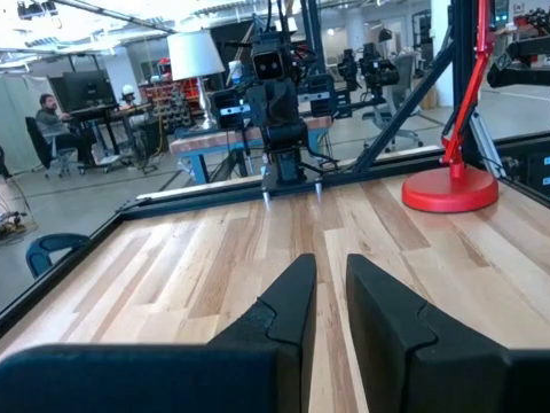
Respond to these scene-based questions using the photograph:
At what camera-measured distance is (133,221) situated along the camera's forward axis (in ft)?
2.632

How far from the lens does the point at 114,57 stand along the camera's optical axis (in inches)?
185.95

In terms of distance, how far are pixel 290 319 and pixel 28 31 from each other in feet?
18.005

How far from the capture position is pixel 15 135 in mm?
4597

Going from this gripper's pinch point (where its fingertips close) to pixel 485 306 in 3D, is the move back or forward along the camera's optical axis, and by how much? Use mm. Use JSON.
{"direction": "forward", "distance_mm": 229}

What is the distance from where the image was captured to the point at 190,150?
1732mm

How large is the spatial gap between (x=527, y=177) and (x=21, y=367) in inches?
36.29

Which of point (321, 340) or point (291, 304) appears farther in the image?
point (321, 340)

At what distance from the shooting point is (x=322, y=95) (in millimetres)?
710

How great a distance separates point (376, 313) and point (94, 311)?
492 millimetres

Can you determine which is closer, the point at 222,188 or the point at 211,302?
the point at 211,302

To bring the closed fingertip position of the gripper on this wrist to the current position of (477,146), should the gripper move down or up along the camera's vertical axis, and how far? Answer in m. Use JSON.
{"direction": "up", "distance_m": 0.136}

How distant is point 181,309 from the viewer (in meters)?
0.454

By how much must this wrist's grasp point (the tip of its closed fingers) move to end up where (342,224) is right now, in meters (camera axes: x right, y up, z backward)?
(0.090, -0.008, -0.478)

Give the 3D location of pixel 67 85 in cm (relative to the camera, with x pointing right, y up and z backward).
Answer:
(-245.6, 143.3, -456.5)

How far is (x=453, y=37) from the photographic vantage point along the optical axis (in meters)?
0.670

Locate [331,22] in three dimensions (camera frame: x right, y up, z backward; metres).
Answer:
(0.616, 1.981, -3.958)

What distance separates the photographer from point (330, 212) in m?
0.638

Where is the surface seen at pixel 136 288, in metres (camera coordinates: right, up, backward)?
(-0.190, -0.113, -0.525)

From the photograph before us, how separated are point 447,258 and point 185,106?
15.012ft

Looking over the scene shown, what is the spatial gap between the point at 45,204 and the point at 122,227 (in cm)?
383.1

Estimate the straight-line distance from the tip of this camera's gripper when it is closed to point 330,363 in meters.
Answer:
0.242

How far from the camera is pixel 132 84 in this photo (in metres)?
4.827

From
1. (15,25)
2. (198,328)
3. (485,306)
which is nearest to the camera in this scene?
(485,306)

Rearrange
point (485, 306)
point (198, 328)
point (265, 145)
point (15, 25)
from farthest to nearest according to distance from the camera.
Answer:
point (15, 25) > point (265, 145) > point (198, 328) > point (485, 306)

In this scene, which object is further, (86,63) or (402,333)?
(86,63)

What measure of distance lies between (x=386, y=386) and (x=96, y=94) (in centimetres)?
532.7
